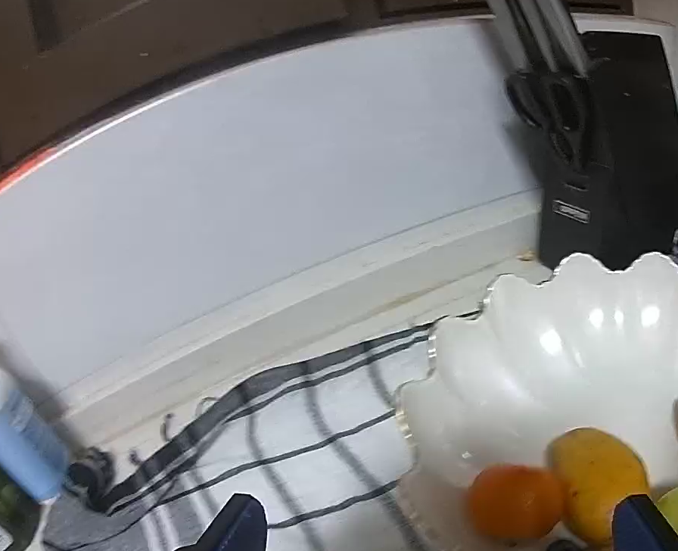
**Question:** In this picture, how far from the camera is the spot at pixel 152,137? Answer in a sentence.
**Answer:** The distance between the lens and the spot at pixel 152,137 is 33.7 cm.

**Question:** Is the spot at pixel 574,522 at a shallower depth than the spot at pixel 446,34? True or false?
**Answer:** true

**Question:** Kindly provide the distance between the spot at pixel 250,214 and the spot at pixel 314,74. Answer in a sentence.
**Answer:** Measured point to point, the spot at pixel 250,214 and the spot at pixel 314,74 are 12.6 cm apart.

